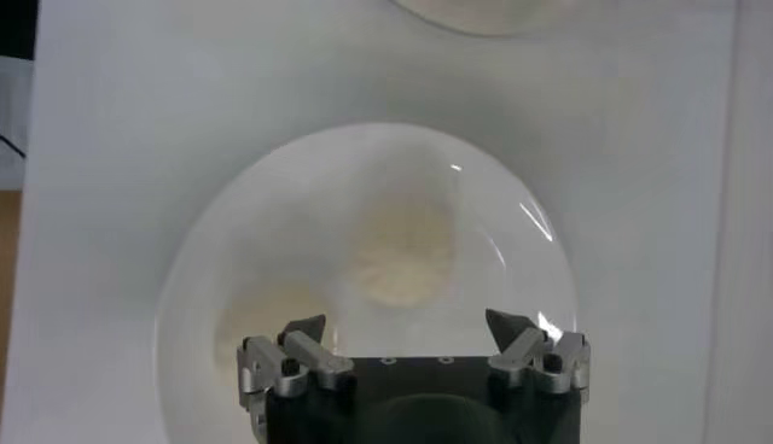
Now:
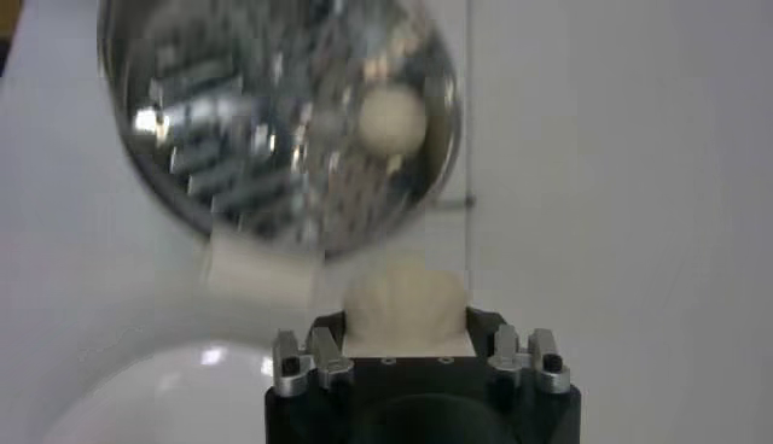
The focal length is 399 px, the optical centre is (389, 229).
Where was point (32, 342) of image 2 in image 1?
[163, 110]
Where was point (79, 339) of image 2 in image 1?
[221, 113]
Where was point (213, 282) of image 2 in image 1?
out of view
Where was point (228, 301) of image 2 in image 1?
[414, 80]
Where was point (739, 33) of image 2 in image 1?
out of view
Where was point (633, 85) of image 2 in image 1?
out of view
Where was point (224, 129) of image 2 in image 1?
out of view
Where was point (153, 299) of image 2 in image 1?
[314, 67]
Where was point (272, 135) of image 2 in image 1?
out of view
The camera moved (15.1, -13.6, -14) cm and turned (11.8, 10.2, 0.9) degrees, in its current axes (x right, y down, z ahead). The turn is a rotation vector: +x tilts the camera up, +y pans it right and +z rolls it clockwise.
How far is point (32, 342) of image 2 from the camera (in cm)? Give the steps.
In image 1: (163, 110)
Lens distortion: small
Without the rotation = (163, 110) rotated by (-11.8, -10.2, -0.9) degrees = (68, 191)
Parallax in y = 191 - 342 = -151 px
Pixels from centre = 191 - 229 = -38 px
Depth = (focal length × move down - pixels from centre × move ahead) / parallax = (399 × (-13.6) - (-38) × (-14)) / (-151) = (-5426.4 - 532) / (-151) = -5958.4 / (-151) = 39.5 cm
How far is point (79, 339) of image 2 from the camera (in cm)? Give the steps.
In image 1: (221, 113)
Lens distortion: small
Without the rotation = (221, 113) rotated by (-11.8, -10.2, -0.9) degrees = (137, 195)
Parallax in y = 195 - 339 = -144 px
Pixels from centre = 195 - 229 = -34 px
Depth = (focal length × move down - pixels from centre × move ahead) / parallax = (399 × (-13.6) - (-34) × (-14)) / (-144) = (-5426.4 - 476) / (-144) = -5902.4 / (-144) = 41.0 cm
